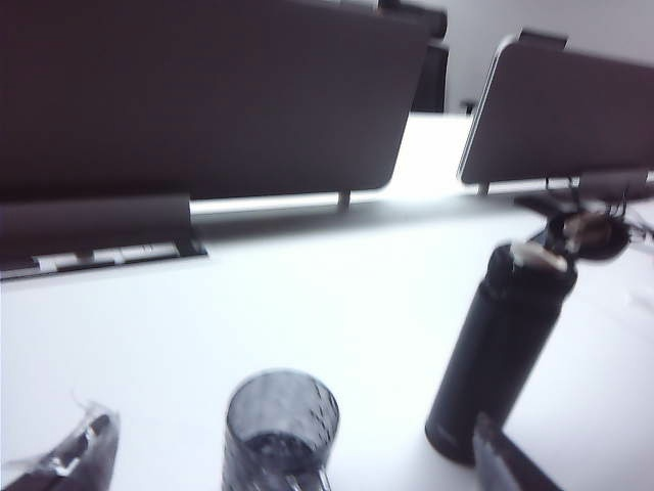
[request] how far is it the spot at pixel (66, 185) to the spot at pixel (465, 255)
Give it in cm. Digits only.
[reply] 62.8
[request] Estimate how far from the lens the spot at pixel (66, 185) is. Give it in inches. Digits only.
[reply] 25.3
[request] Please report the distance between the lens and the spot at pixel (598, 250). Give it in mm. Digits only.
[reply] 362
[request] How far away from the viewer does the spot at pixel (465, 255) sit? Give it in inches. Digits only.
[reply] 32.0
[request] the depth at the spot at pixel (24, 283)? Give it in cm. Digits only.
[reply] 54.7
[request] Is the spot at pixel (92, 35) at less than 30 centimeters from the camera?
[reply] No.
